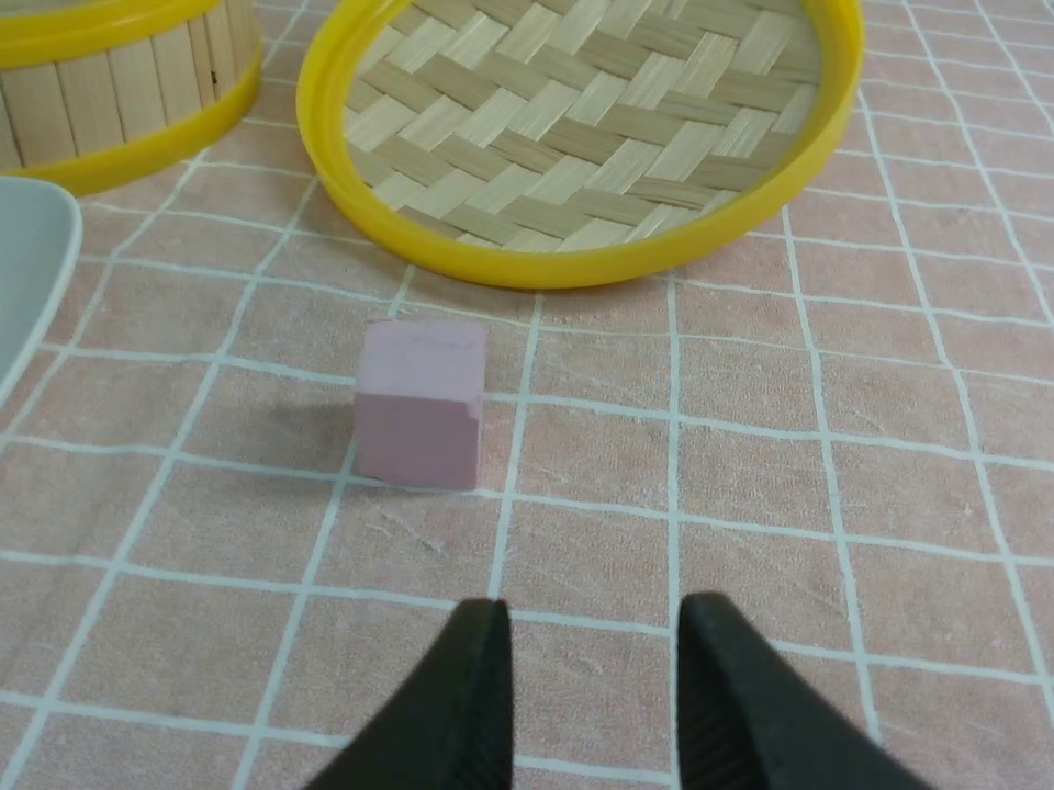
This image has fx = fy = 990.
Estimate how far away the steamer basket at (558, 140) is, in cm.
37.6
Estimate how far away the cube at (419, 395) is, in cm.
28.2
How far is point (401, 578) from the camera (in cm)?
26.0
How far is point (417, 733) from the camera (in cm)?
8.5
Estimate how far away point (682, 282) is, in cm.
36.9
